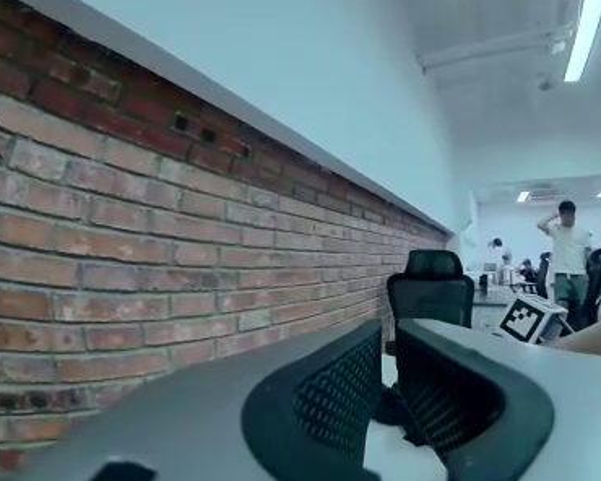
Operator: In this image, is the spot at pixel 483,368 over 0.024 m away from the camera?
Robot: Yes
Operator: the black chair seen at 431,285 further than 2 m from cam
It may not be in the frame, in which case answer missing.
Robot: No
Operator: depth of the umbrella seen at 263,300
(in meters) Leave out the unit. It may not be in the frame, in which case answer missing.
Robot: missing
